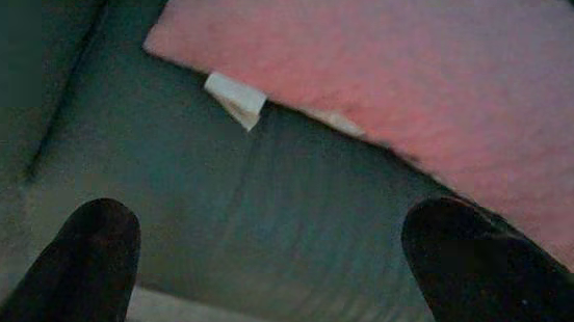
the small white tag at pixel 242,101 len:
48 millimetres
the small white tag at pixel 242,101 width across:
25 millimetres
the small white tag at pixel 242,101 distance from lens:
323 millimetres
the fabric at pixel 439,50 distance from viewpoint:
317 millimetres
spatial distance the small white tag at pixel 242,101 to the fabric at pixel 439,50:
154 millimetres
